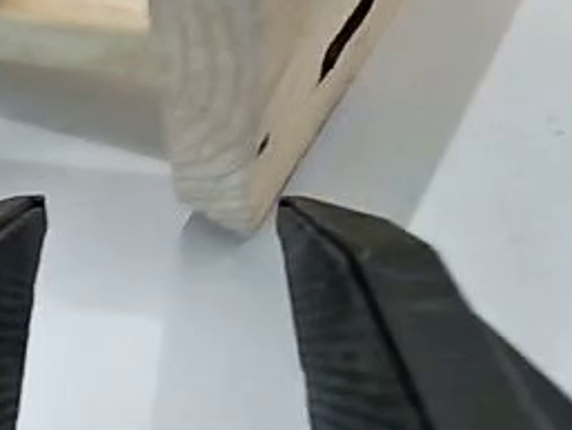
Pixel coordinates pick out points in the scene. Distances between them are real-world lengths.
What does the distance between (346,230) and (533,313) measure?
10.4 centimetres

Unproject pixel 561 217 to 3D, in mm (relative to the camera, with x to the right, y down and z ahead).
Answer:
(67, 0, 185)

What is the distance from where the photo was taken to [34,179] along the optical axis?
198 mm

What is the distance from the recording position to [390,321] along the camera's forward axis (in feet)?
0.22

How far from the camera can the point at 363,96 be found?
0.689 ft

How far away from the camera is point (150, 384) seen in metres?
0.16

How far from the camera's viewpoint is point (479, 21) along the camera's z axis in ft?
0.74

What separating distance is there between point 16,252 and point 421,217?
12.4 centimetres

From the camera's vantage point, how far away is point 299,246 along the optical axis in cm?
9.4

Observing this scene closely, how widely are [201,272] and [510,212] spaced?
3.15 inches

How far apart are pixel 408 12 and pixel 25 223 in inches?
6.87

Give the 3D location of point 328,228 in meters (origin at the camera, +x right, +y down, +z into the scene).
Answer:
(0.005, 0.002, 0.084)

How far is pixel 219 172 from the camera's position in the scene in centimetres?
16.0

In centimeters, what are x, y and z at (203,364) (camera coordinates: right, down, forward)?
(-2.0, 3.6, 16.6)

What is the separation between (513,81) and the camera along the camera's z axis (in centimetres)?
21.0

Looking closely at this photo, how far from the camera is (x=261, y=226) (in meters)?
0.18
